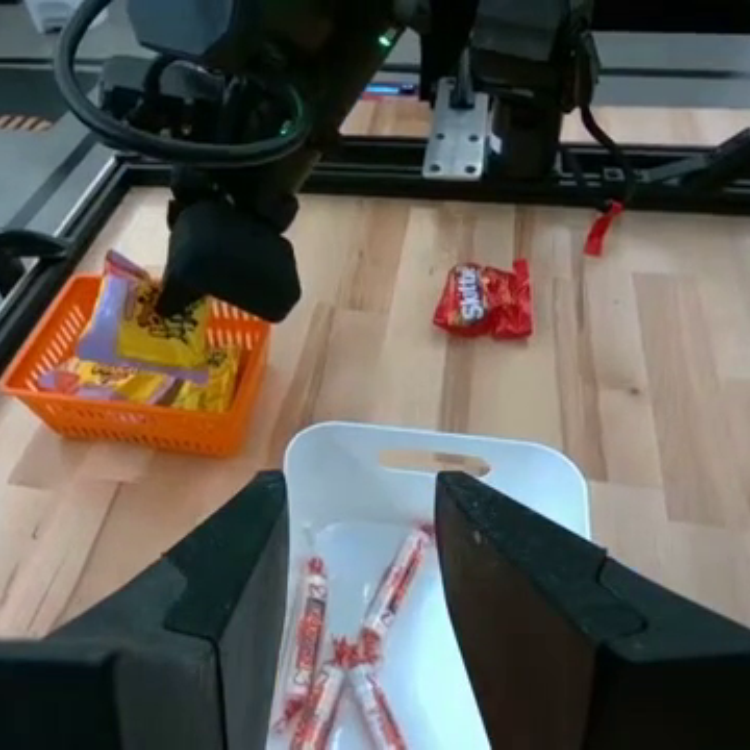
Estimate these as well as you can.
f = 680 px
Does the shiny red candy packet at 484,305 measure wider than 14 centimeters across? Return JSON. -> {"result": false}
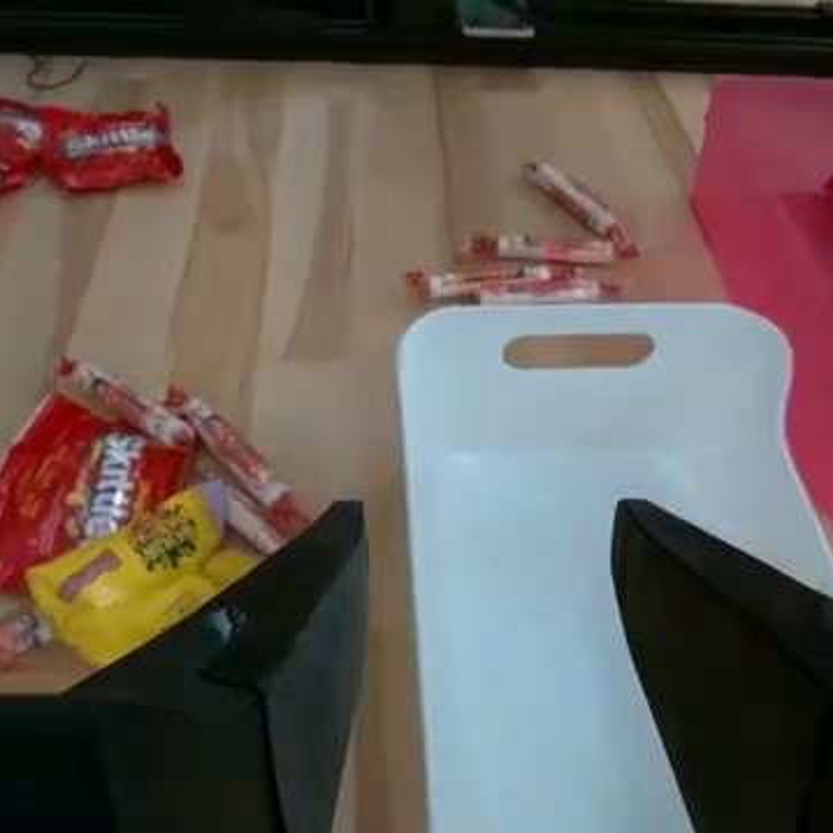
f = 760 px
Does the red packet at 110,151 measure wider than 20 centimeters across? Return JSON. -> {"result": false}
